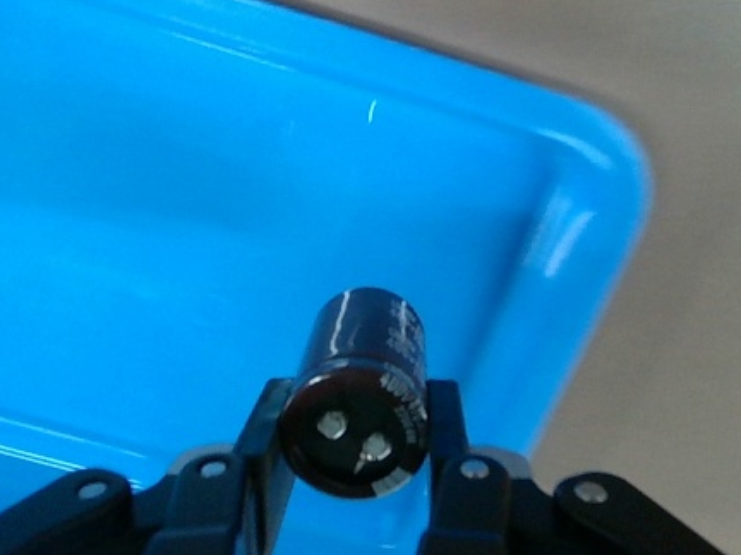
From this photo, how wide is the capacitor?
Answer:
28 mm
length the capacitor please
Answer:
49 mm
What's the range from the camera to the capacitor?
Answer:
133 mm
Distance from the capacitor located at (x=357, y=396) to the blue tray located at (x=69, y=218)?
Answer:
183 mm
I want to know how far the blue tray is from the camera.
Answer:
264 mm
